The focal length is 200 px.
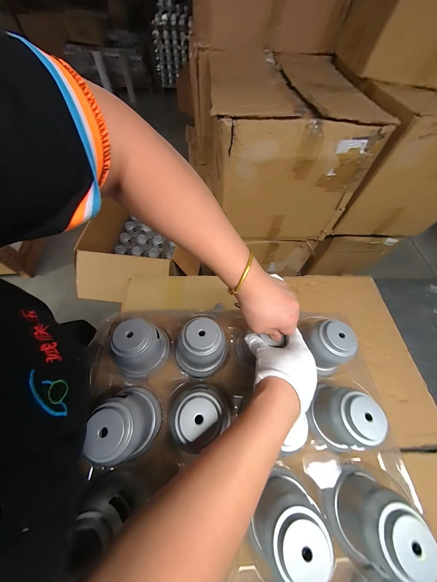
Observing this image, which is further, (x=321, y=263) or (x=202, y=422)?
(x=321, y=263)

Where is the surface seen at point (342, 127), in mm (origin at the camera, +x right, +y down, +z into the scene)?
(355, -469, 576)

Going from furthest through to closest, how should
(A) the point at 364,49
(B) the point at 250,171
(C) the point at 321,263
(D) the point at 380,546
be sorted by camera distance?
1. (C) the point at 321,263
2. (A) the point at 364,49
3. (B) the point at 250,171
4. (D) the point at 380,546

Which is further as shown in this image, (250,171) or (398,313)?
(250,171)

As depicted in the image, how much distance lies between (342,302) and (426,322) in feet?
0.75

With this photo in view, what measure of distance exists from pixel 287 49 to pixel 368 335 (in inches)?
49.35

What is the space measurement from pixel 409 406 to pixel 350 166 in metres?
0.70

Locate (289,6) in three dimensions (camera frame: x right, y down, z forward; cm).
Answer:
(27.9, -112.5, 79.3)

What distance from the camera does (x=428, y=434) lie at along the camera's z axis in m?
0.41

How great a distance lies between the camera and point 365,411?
0.26m

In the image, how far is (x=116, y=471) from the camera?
27.1 cm

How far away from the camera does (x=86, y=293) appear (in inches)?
41.70

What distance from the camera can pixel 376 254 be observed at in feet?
4.14

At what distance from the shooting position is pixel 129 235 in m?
1.39

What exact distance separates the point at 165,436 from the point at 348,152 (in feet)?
2.85

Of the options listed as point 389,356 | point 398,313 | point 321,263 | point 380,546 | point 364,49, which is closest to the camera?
point 380,546

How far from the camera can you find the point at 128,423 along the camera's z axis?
0.805 feet

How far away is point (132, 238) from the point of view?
1455mm

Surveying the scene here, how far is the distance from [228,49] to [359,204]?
0.88 meters

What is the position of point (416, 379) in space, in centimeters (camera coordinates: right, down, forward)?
(45.7, 20.4, 46.2)

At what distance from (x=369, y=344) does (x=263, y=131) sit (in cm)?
63.1

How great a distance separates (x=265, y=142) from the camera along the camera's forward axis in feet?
1.91

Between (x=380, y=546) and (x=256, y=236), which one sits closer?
(x=380, y=546)
